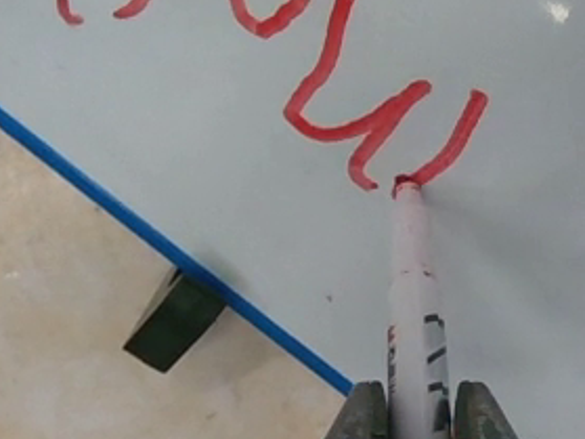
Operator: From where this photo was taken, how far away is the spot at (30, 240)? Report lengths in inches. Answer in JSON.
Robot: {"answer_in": 10.4}
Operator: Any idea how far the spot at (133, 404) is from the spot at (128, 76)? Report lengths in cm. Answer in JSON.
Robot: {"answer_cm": 10.2}
